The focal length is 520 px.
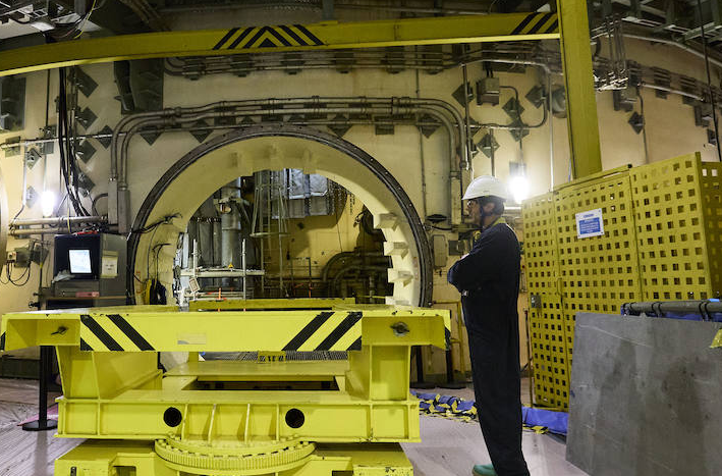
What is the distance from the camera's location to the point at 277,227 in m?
12.1

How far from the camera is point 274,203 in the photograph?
11.6m

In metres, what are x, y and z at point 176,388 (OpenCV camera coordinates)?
(-1.04, 0.83, 2.75)

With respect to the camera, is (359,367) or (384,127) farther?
(384,127)

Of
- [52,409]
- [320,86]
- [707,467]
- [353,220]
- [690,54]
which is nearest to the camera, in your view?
[707,467]

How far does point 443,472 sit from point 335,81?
4791 mm

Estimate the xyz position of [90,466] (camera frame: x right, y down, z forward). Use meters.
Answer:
(-1.27, 1.05, 2.23)

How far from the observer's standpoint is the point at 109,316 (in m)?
2.25

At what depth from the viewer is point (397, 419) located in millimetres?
2565

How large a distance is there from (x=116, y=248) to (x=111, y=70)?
2501mm

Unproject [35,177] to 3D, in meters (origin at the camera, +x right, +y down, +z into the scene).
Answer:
(-4.62, -0.85, 6.52)

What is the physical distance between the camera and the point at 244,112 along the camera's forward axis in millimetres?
6479

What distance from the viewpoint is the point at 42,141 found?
6527 millimetres

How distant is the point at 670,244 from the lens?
3718 mm

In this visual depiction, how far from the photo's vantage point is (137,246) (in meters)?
6.34

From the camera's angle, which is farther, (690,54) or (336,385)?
(690,54)

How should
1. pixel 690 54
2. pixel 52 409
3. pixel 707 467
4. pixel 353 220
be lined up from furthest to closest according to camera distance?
1. pixel 353 220
2. pixel 690 54
3. pixel 52 409
4. pixel 707 467

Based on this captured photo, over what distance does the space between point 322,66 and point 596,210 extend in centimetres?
378

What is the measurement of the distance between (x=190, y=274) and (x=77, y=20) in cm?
310

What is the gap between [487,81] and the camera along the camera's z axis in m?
6.95

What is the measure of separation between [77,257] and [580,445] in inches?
206

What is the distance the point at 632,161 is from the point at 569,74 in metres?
3.18

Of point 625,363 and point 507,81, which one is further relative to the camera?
point 507,81
